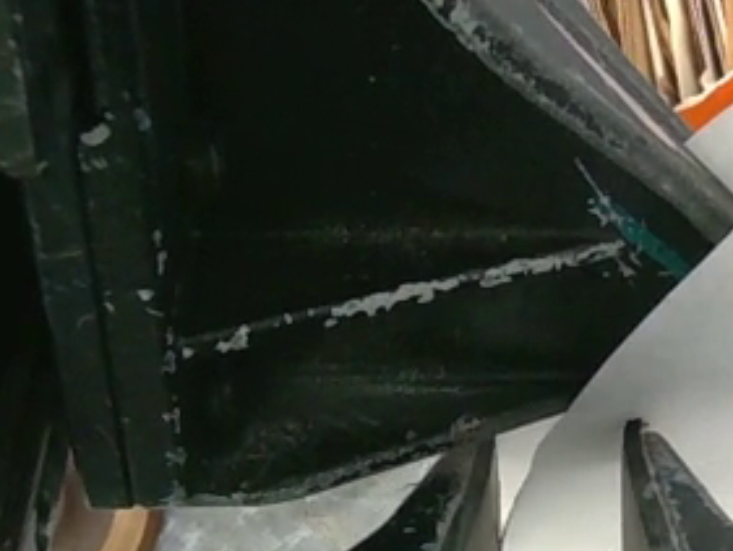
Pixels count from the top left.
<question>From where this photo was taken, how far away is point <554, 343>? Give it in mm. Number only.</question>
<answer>127</answer>
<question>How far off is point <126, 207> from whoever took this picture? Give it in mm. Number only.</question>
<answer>93</answer>
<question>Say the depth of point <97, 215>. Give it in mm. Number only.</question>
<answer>93</answer>
